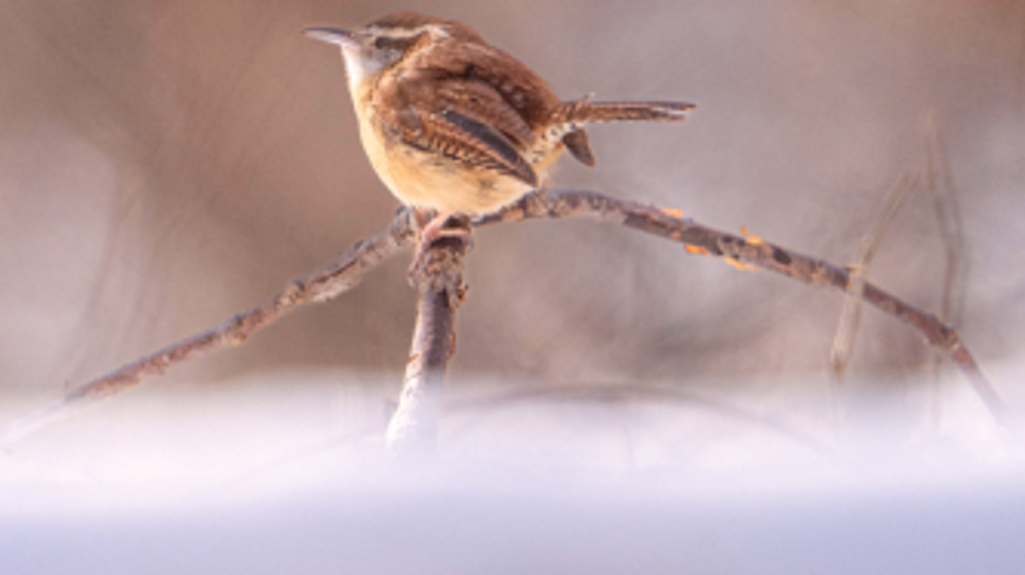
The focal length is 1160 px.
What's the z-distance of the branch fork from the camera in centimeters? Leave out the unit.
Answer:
33.5
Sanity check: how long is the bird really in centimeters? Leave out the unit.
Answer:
13.3
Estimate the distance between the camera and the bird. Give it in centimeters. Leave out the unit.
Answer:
38.4
